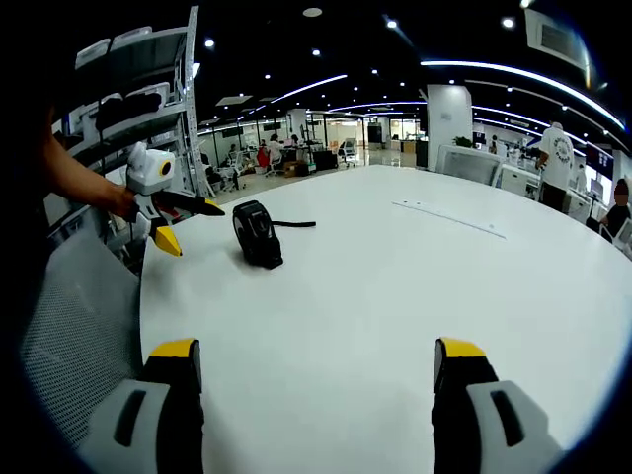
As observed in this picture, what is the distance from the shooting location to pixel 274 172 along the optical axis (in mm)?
4968

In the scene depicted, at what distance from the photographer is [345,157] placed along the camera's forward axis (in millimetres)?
4957

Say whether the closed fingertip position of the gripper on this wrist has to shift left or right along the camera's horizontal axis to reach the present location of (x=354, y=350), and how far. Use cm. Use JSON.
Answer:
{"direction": "right", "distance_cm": 2.7}

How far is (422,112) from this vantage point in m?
4.681

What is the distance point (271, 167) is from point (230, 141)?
69.25 inches

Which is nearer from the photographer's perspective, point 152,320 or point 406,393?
point 406,393

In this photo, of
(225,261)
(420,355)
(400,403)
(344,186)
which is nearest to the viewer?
(400,403)

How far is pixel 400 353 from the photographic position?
0.526ft

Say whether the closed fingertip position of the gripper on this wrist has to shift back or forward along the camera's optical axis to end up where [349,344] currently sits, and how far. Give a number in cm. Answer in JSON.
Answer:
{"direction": "forward", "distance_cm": 5.2}

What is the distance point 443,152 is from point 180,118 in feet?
5.282

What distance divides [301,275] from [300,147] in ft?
16.645

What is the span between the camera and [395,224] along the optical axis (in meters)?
0.392

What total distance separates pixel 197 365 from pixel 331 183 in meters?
0.730

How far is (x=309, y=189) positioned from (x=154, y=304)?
1.868 feet

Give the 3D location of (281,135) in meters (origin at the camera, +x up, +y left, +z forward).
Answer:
(3.273, 1.146, 5.613)

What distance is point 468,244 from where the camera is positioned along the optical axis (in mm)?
305

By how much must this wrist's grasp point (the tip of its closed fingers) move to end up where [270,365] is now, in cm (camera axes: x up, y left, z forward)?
(-4.7, 4.9, 3.5)

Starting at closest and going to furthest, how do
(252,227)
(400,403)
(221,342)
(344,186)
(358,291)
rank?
(400,403) < (221,342) < (358,291) < (252,227) < (344,186)

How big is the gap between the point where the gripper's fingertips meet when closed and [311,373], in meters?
0.056

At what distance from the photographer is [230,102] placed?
4.176m

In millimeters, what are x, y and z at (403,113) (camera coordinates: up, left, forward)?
(3953, -2506, 5012)

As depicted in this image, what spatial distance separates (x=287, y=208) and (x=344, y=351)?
409 millimetres

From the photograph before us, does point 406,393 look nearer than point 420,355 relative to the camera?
Yes

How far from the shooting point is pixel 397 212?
44.5 centimetres

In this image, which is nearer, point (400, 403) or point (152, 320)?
point (400, 403)

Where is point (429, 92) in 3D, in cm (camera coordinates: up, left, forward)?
(389.0, -278.6, 372.8)

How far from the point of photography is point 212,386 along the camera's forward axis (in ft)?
0.446
